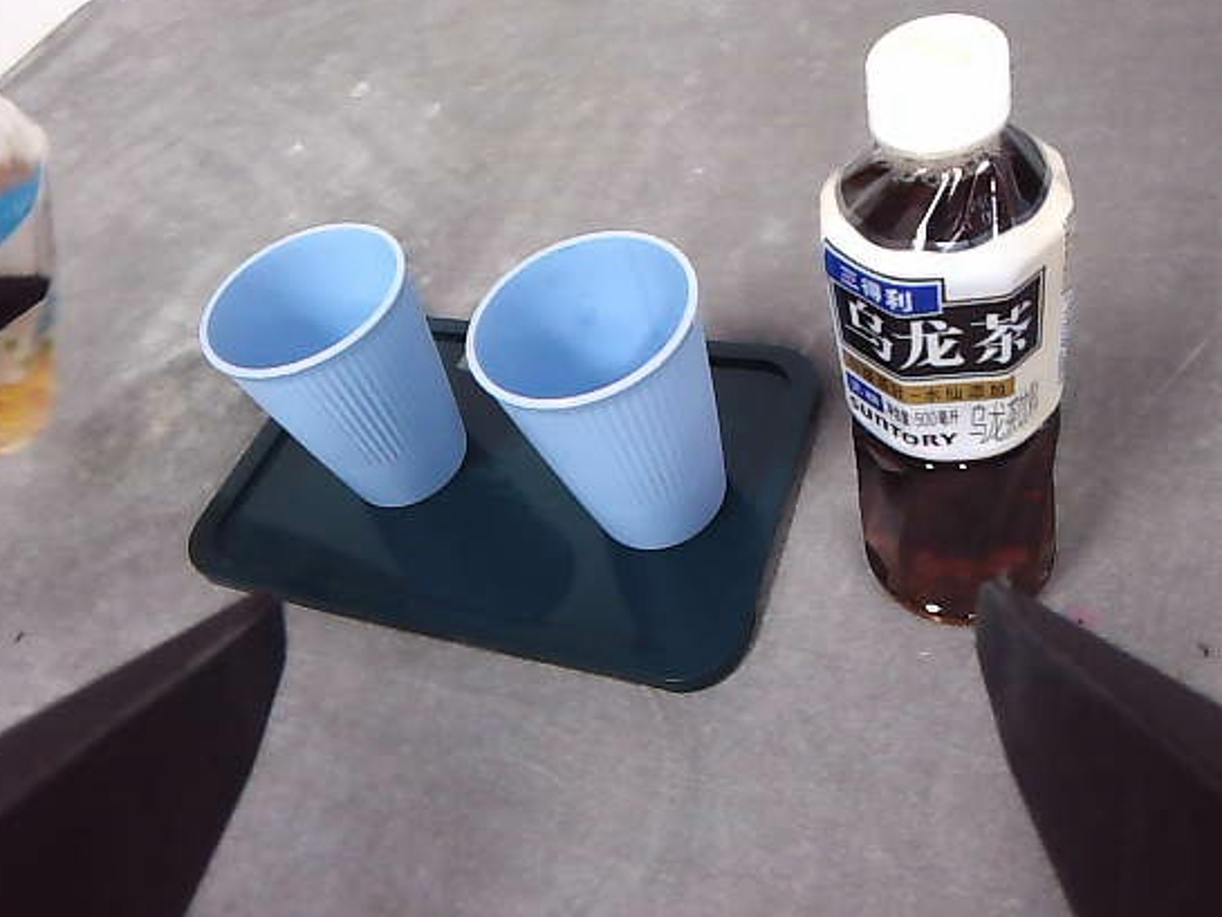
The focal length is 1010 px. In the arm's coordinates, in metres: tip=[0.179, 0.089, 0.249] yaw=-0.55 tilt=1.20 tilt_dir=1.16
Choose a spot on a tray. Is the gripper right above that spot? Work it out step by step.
Tray: at (494, 563)
Going straight down, the gripper lands: below the picture
Offset right in the picture ≈ -0.129 m
Offset up in the picture ≈ 0.178 m
Picture right, in the arm's axes = (cos(yaw), sin(yaw)) = (cos(-0.55), sin(-0.55)) = (0.853, -0.523)
Picture up, in the arm's axes = (-sin(yaw), cos(yaw)) = (0.523, 0.853)
Move = offset right * picture right + offset up * picture up = -0.129 * (0.853, -0.523) + 0.178 * (0.523, 0.853) = (-0.017, 0.219) m
Goal = tip + move = (0.179, 0.089) + (-0.017, 0.219) = (0.162, 0.308) m
Distance to move = sqrt((-0.017)^2 + 0.219^2) = 0.220 m
Lined up (within 0.02 m)? 0.220 >= 0.02, so no
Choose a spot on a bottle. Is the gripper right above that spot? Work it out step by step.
Bottle: at (949, 220)
Going straight down, the gripper lands: below the picture
Offset right in the picture ≈ 0.059 m
Offset up in the picture ≈ 0.123 m
Picture right, in the arm's axes = (cos(yaw), sin(yaw)) = (cos(-0.55), sin(-0.55)) = (0.853, -0.523)
Picture up, in the arm's axes = (-sin(yaw), cos(yaw)) = (0.523, 0.853)
Move = offset right * picture right + offset up * picture up = 0.059 * (0.853, -0.523) + 0.123 * (0.523, 0.853) = (0.115, 0.074) m
Goal = tip + move = (0.179, 0.089) + (0.115, 0.074) = (0.294, 0.163) m
Distance to move = sqrt(0.115^2 + 0.074^2) = 0.137 m
Lined up (within 0.02 m)? 0.137 >= 0.02, so no
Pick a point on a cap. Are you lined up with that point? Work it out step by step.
Cap: at (938, 70)
Going straight down, the gripper lands: below the picture
Offset right in the picture ≈ 0.063 m
Offset up in the picture ≈ 0.137 m
Picture right, in the arm's axes = (cos(yaw), sin(yaw)) = (cos(-0.55), sin(-0.55)) = (0.853, -0.523)
Picture up, in the arm's axes = (-sin(yaw), cos(yaw)) = (0.523, 0.853)
Move = offset right * picture right + offset up * picture up = 0.063 * (0.853, -0.523) + 0.137 * (0.523, 0.853) = (0.125, 0.084) m
Goal = tip + move = (0.179, 0.089) + (0.125, 0.084) = (0.304, 0.173) m
Distance to move = sqrt(0.125^2 + 0.084^2) = 0.151 m
Lined up (within 0.02 m)? 0.151 >= 0.02, so no
